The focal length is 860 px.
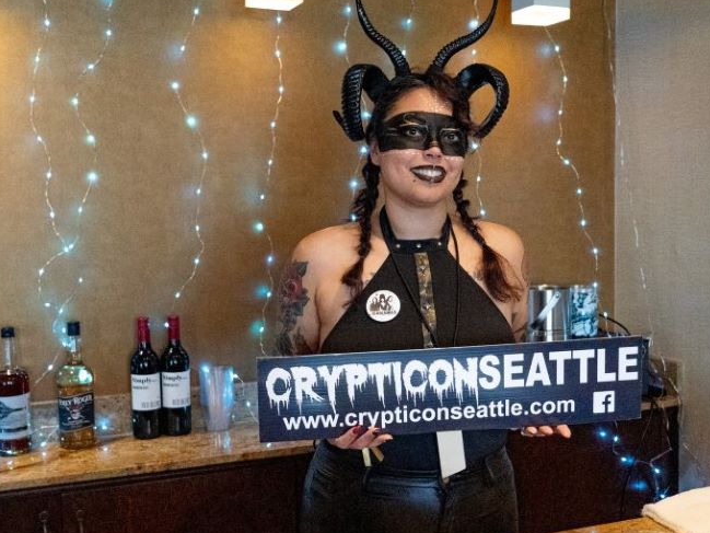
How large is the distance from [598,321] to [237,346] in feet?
4.14

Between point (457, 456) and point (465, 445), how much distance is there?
9 centimetres

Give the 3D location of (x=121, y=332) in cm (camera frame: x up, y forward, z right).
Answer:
(-20, 256, -70)

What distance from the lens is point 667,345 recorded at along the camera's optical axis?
2955mm

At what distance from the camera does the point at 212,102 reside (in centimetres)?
262

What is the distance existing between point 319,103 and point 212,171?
1.35ft

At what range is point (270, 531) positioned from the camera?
237cm

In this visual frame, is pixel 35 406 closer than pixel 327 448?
No

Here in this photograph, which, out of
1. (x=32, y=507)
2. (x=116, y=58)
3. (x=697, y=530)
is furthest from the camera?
(x=116, y=58)

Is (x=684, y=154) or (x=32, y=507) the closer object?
(x=32, y=507)

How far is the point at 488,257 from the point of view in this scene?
6.63ft

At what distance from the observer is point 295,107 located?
2.72 metres

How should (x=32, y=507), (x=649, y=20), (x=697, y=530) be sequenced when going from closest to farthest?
(x=697, y=530) → (x=32, y=507) → (x=649, y=20)

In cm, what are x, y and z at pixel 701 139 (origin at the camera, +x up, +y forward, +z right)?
(40, 277, 110)

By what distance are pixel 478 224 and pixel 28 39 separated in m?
1.38

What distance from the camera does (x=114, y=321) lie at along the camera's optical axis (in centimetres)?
255

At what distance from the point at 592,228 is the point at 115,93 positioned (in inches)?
68.3

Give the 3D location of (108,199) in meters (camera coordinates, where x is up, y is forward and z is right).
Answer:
(0.20, 2.53, -0.73)

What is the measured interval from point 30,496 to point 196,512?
427 millimetres

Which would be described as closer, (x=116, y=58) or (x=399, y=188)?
(x=399, y=188)

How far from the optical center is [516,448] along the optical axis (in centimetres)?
266

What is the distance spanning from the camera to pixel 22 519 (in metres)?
2.11

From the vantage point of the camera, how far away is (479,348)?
1.63 metres
